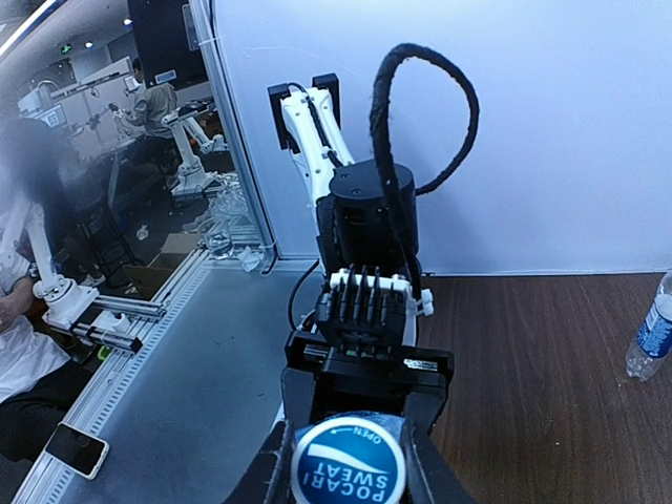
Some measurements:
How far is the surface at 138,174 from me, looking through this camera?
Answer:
Approx. 324.4 cm.
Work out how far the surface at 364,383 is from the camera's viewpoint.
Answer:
Approx. 18.3 cm.
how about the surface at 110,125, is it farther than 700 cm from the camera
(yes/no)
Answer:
No.
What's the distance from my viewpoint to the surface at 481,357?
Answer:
Approx. 53.1 cm.
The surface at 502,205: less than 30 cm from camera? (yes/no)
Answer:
No.
